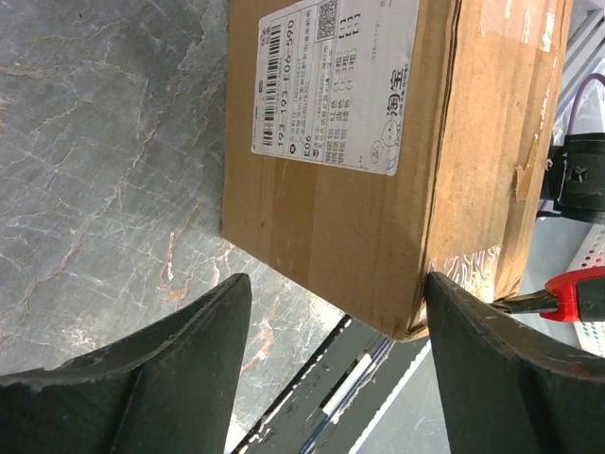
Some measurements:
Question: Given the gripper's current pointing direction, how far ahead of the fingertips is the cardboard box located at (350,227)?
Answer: About 0.021 meters

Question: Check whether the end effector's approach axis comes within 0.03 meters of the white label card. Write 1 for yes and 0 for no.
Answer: 0

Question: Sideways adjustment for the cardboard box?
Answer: Right: 0.006 meters

